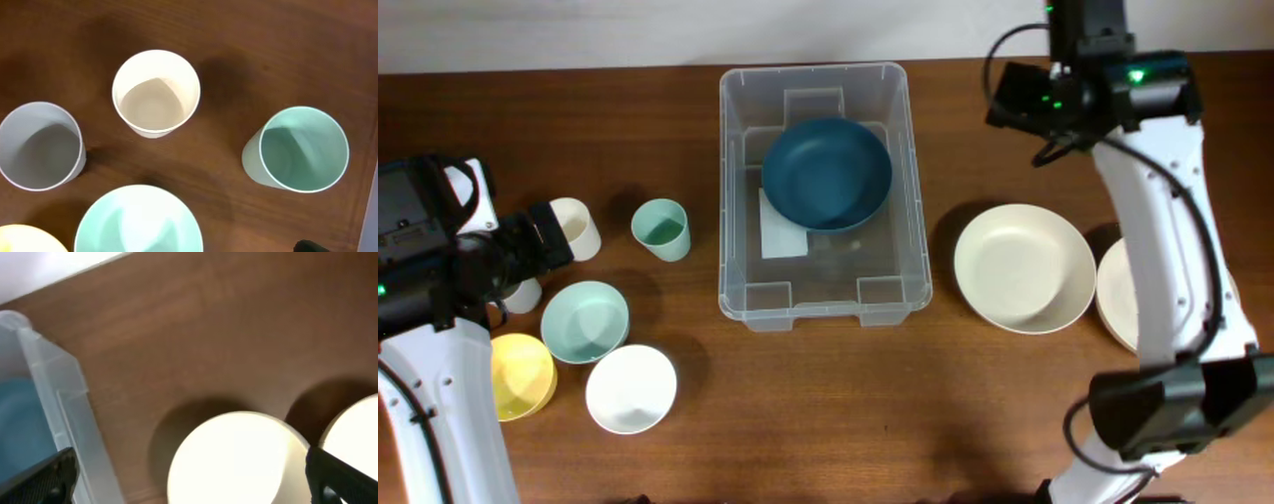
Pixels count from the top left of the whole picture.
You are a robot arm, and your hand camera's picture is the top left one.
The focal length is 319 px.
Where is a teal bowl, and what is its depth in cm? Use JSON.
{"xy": [139, 249], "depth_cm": 33.9}
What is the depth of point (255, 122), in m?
0.364
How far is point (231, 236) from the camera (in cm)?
34.3
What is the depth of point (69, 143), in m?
0.357
